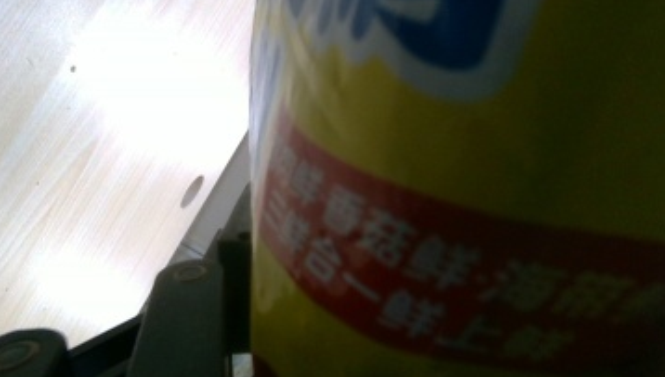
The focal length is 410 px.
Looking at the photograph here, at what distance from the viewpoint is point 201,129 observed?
48.3 centimetres

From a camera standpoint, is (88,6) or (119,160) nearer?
(88,6)

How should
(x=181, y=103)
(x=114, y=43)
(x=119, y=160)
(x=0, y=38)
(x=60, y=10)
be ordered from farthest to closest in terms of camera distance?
(x=181, y=103) → (x=119, y=160) → (x=114, y=43) → (x=60, y=10) → (x=0, y=38)

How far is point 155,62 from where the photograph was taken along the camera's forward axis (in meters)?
0.30

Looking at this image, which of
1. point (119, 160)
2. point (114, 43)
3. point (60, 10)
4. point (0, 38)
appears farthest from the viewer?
point (119, 160)

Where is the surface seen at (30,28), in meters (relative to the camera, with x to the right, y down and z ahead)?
(-0.144, -0.076, 0.186)

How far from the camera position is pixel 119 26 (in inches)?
9.57

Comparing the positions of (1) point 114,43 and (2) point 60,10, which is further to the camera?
(1) point 114,43

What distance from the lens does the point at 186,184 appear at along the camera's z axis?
0.55 metres

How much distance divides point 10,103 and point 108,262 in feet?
0.94

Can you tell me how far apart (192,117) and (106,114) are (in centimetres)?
15.4

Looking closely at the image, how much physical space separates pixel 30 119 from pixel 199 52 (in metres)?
0.18

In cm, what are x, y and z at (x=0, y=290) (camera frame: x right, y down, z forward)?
(-23.7, 7.3, 28.2)

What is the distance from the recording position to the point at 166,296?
0.08 m

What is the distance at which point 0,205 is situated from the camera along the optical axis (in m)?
0.23

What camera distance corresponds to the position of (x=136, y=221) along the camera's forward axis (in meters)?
0.45

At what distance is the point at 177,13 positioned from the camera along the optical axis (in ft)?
0.96

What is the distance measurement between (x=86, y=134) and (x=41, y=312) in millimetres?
198

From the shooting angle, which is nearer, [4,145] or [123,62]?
[4,145]

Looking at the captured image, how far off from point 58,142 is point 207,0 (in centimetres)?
16.0

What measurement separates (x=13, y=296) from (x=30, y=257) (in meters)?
0.04

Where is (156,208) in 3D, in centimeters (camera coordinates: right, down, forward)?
(-21.6, 2.5, 49.1)

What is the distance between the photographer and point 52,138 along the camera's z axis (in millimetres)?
243
